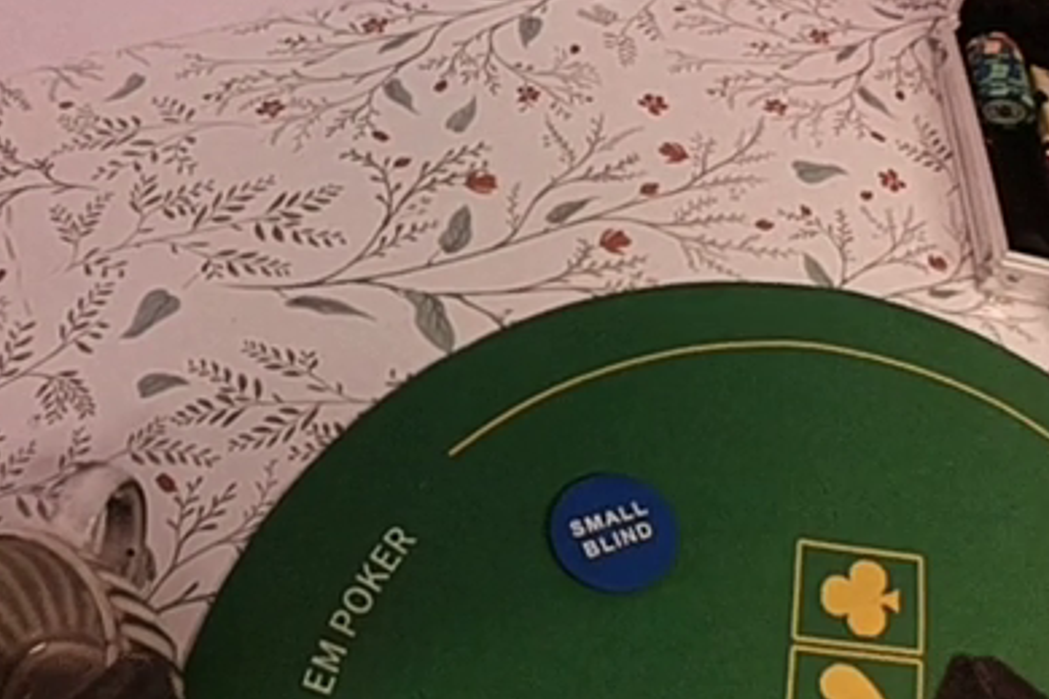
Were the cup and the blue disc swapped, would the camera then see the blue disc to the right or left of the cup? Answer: Left
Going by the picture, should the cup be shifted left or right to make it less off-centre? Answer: Right
